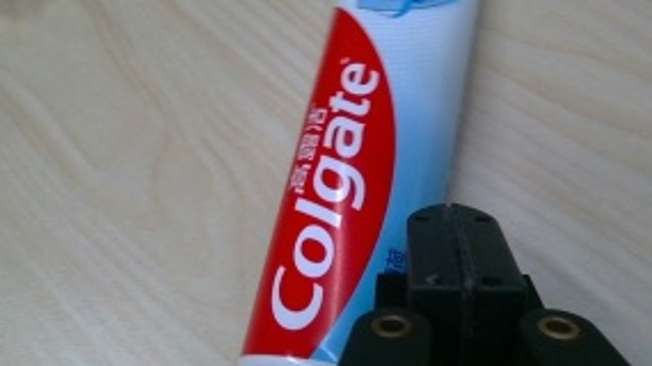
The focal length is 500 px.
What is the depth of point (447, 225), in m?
0.096
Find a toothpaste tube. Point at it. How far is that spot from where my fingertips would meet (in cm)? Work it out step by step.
Where the fingertips would meet: at (436, 237), depth ≈ 11.2 cm
Toothpaste tube: at (371, 156), depth ≈ 12.8 cm
Forward = object depth − fingertip depth = 12.8 − 11.2 = 1.6 cm
Right of the fingertips ≈ -1.5 cm
Down from the fingertips ≈ -2.0 cm
Straight-line distance = √(forward² + right² + down²) = √(1.6² + (-1.5)² + (-2.0)²) = 3.0 cm
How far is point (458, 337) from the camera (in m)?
0.078
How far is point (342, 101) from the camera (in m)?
0.134
